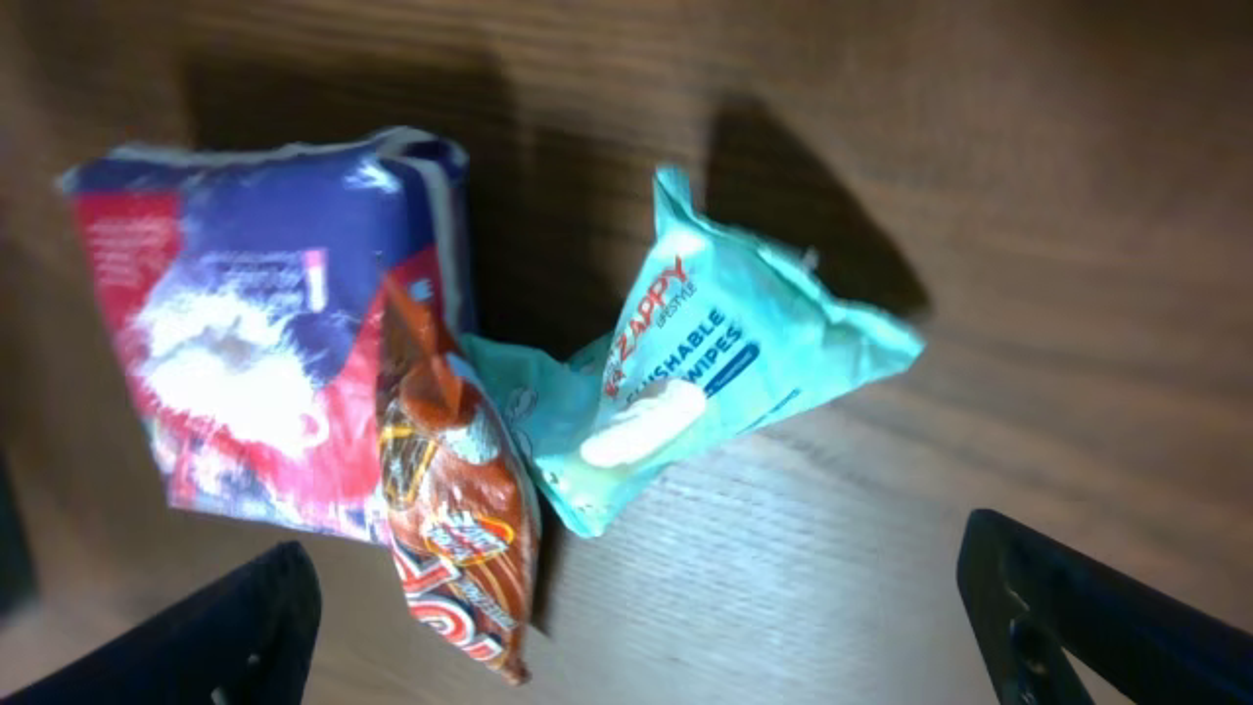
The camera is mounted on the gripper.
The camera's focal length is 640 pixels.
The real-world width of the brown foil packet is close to 4.1 centimetres.
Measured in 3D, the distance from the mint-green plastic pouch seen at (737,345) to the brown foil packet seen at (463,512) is 9.1 centimetres.
